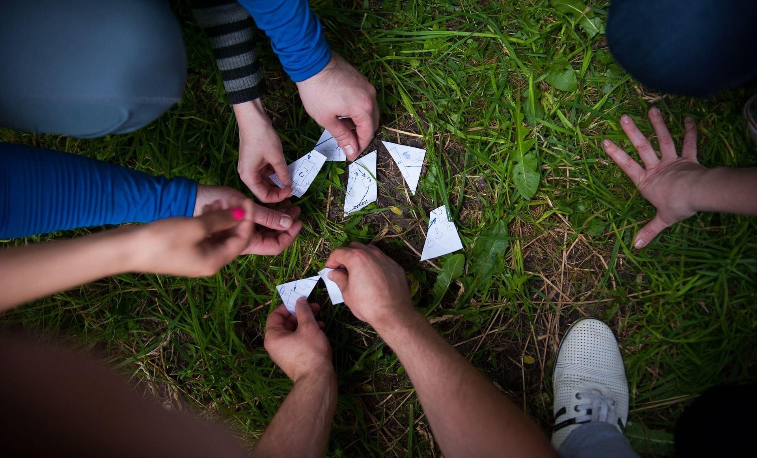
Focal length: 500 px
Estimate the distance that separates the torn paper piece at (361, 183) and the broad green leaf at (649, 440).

The distance is about 538 mm.

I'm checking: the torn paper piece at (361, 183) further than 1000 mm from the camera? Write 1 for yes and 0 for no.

0

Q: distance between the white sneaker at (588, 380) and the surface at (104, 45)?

About 745 mm.

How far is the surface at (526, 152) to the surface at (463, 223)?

Roughly 134 mm.

